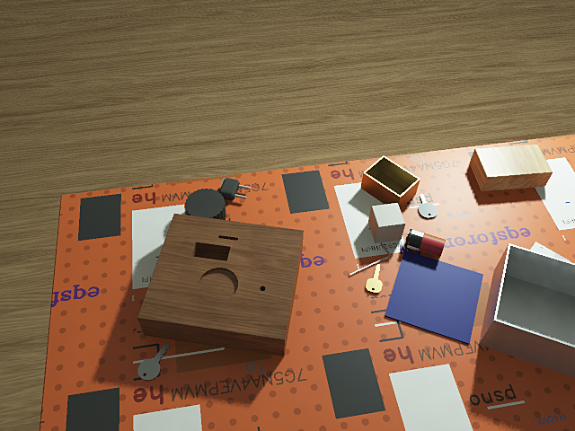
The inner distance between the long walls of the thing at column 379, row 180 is 44 millimeters.
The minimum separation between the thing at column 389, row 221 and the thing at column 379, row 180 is 14 millimeters.
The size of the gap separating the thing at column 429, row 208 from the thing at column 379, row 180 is 7 millimeters.
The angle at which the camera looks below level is 52 degrees.
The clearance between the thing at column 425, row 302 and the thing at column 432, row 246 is 4 millimeters.
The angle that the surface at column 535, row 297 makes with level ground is 0 degrees.
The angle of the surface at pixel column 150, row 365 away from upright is 90 degrees.
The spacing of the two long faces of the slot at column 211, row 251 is 22 millimeters.
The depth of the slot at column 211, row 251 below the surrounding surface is 19 millimeters.
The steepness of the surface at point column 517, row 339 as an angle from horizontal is 90 degrees.
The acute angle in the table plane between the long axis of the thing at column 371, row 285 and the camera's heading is 16 degrees.
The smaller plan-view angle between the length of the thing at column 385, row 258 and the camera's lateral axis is 28 degrees.
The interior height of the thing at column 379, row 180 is 32 millimeters.
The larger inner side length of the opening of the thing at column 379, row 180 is 63 millimeters.
